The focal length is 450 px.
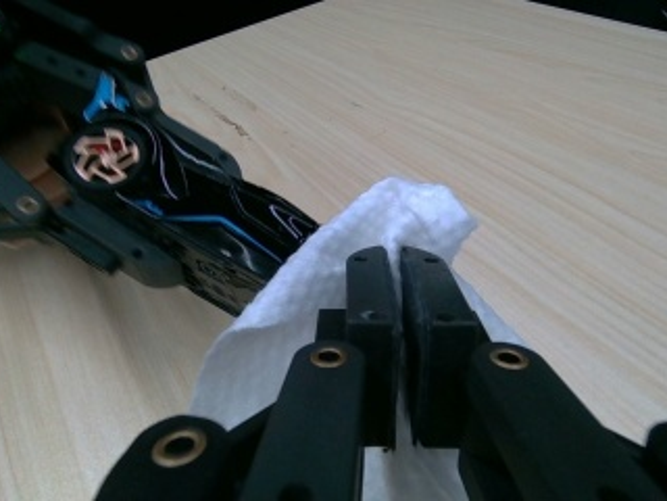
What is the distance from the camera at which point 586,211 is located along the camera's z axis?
0.228 m

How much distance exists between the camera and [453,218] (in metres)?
0.136

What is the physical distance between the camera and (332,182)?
0.271m

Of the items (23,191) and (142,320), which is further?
(142,320)

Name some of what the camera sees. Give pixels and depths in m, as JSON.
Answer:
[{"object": "wipe", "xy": [322, 282], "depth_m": 0.111}, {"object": "car", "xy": [176, 197], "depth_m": 0.143}]

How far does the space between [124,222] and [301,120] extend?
20.8 centimetres

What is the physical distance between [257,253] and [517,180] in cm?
18.0

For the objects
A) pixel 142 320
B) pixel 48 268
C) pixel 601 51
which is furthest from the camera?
pixel 601 51

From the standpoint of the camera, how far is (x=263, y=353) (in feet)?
0.360

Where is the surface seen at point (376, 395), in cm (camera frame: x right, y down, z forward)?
(0.7, 2.4, 7.5)

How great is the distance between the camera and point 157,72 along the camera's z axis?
0.425 meters

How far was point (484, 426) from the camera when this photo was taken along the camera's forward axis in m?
0.065

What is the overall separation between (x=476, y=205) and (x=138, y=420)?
18.9 centimetres

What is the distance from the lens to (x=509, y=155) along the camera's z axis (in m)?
0.269

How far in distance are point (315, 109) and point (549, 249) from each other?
0.654ft

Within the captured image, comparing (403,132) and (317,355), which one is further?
(403,132)

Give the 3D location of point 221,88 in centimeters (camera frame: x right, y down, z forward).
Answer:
(-9.4, -13.6, 38.4)

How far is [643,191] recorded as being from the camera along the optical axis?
0.234m
